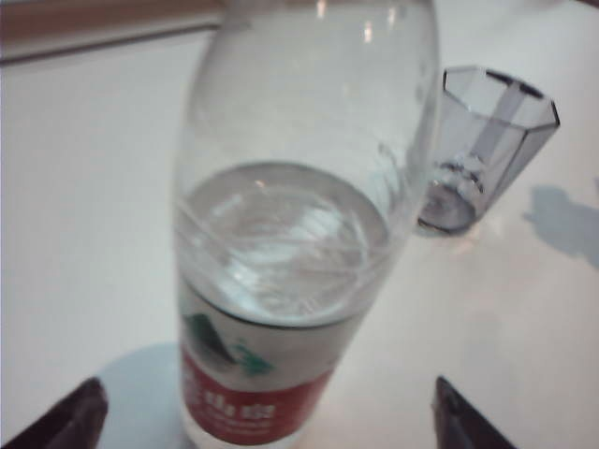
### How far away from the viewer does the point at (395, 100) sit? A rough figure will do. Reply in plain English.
The distance between the lens and the point at (395, 100) is 47 cm.

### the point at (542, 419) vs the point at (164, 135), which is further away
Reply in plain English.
In this photo, of the point at (542, 419) and the point at (164, 135), the more distant one is the point at (164, 135).

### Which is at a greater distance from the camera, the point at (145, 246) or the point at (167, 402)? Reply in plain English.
As for the point at (145, 246) and the point at (167, 402), the farther away is the point at (145, 246).

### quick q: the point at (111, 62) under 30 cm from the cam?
No.

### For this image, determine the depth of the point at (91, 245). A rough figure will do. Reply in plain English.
The camera is separated from the point at (91, 245) by 27 cm.

